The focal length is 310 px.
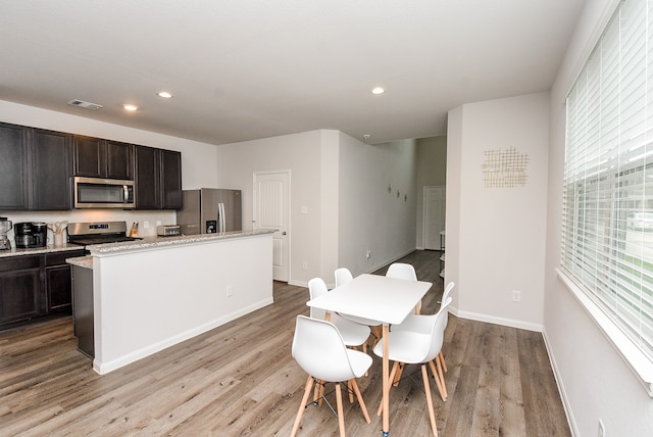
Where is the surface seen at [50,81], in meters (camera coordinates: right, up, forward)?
(-2.76, 1.37, 3.08)

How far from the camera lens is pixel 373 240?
6.50 meters

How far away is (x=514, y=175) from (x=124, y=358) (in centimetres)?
439

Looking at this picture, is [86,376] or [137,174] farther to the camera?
[137,174]

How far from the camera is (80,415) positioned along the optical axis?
207 centimetres

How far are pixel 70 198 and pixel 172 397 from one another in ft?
10.5

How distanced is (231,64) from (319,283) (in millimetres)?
2065

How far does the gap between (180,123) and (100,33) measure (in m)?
2.45

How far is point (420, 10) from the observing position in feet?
6.45

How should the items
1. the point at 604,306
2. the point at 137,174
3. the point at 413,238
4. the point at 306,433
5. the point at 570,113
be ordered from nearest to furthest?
the point at 604,306 < the point at 306,433 < the point at 570,113 < the point at 137,174 < the point at 413,238

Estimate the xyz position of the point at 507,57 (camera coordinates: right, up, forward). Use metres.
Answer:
(1.52, 1.35, 2.59)

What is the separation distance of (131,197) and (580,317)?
5338 millimetres

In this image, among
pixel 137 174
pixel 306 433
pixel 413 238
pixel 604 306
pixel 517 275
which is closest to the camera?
pixel 604 306

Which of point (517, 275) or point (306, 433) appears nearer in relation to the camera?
point (306, 433)

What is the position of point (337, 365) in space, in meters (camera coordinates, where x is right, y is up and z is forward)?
(0.06, -0.78, 1.64)

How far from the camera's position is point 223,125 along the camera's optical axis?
4723 mm

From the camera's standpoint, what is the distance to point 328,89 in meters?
3.30

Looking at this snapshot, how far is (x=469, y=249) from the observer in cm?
382

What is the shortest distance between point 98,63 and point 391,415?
3706 mm

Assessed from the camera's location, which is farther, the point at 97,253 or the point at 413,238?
the point at 413,238

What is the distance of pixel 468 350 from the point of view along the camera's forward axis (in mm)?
3025

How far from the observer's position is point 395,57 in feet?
8.50

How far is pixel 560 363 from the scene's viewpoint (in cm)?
238
